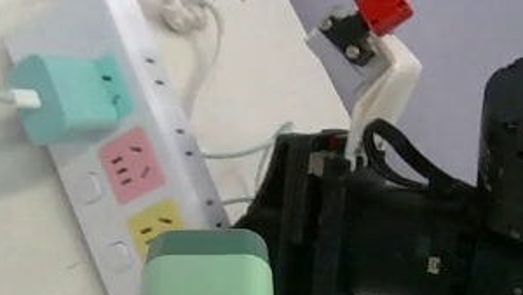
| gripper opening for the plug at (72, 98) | 0.056m |
